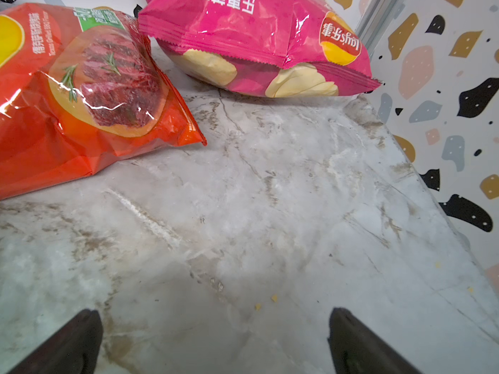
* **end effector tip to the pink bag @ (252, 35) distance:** 18 centimetres.
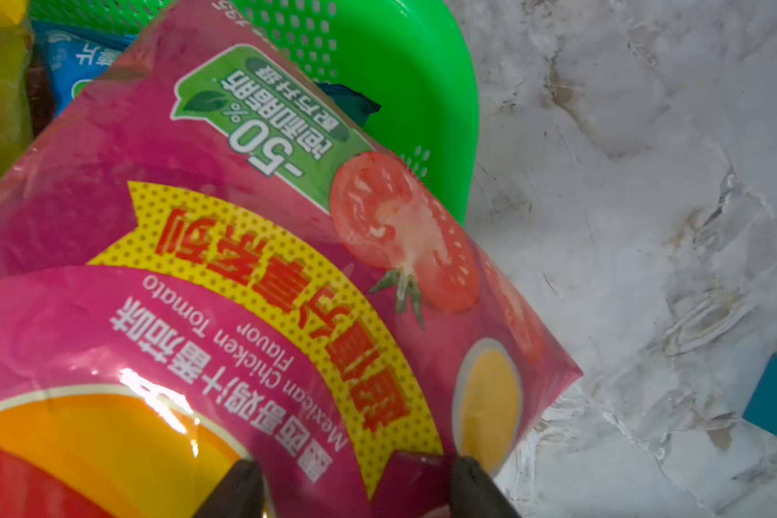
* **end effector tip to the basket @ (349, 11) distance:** 17 centimetres.
